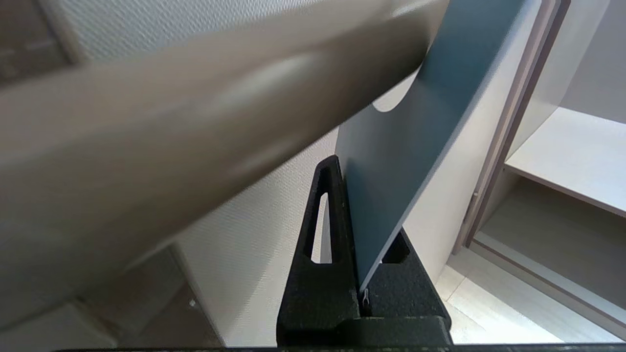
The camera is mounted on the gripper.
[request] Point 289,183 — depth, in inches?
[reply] 8.9
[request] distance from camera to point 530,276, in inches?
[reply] 40.2
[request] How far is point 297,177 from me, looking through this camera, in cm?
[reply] 22.9
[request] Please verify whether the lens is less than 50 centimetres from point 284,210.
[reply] Yes.
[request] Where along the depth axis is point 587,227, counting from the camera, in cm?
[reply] 111.2
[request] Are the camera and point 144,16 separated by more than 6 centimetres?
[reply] Yes.
